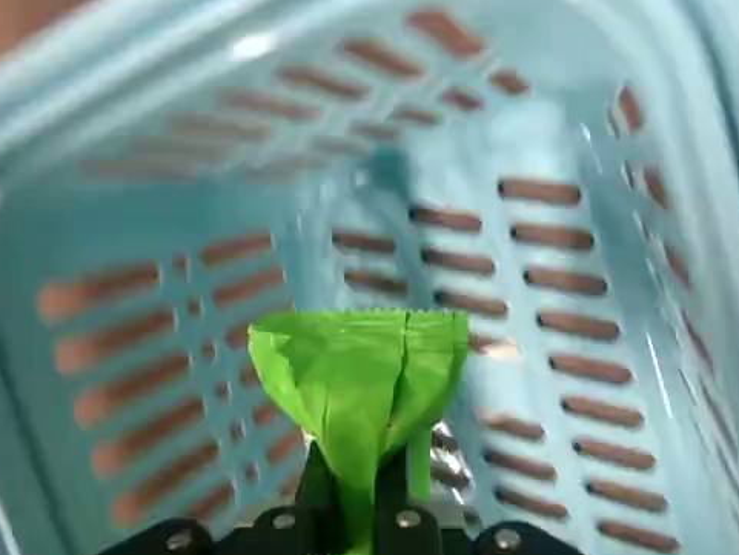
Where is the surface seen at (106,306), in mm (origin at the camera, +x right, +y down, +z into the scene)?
(-89, 10, 205)

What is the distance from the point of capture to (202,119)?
184mm

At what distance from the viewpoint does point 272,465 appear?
0.843ft

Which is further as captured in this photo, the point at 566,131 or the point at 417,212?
the point at 417,212

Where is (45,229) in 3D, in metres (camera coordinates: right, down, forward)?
(-0.099, -0.015, 0.186)

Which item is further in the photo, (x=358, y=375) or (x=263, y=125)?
(x=263, y=125)

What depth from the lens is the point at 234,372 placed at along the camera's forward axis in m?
0.247

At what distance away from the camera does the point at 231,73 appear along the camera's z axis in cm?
15.2

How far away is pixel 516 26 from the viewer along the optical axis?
0.500 ft

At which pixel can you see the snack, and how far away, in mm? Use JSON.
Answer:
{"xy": [354, 382], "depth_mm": 131}

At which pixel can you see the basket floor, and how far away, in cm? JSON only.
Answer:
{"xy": [578, 291], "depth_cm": 26.6}

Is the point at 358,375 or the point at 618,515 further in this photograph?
the point at 618,515

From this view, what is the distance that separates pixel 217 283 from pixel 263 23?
0.135 metres

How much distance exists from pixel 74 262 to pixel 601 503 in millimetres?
254

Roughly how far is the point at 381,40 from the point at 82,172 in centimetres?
10.2

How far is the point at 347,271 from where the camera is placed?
306 millimetres

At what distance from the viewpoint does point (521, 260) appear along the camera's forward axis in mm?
273

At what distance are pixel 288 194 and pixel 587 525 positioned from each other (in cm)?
21.7

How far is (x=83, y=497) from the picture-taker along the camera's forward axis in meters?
0.188
